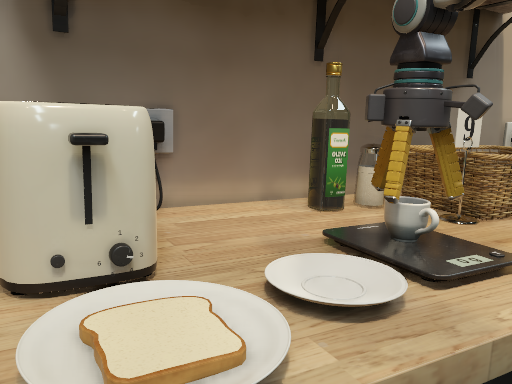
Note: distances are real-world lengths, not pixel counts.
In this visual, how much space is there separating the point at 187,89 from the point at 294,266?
479mm

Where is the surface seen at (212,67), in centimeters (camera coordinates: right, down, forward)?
(-8.6, -24.6, 87.0)

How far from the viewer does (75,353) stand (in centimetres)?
32.4

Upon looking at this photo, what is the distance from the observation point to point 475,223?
813 mm

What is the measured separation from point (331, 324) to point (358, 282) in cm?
9.7

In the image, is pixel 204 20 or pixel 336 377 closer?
pixel 336 377

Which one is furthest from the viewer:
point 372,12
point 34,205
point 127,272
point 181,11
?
point 372,12

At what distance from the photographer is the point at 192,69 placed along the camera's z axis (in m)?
0.850

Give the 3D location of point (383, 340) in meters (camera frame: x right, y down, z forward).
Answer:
(0.108, 0.126, 0.374)

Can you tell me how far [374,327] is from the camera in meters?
0.397

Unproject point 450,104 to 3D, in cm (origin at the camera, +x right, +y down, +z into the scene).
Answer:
(24.4, -11.0, 55.3)

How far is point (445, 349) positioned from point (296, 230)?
383mm

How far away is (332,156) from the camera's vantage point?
0.858 meters

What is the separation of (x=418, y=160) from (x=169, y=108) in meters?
0.593

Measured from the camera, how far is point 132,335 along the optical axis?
330 mm

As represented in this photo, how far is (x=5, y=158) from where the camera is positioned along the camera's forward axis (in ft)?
1.351

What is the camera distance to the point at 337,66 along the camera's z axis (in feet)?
2.785

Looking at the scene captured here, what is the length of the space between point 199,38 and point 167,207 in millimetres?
333

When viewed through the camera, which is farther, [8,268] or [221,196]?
[221,196]

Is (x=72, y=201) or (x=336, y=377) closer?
(x=336, y=377)

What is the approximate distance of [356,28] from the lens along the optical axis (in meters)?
1.026

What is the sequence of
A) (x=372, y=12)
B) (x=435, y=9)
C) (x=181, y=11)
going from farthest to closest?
(x=372, y=12), (x=181, y=11), (x=435, y=9)

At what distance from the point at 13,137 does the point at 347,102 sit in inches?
31.33
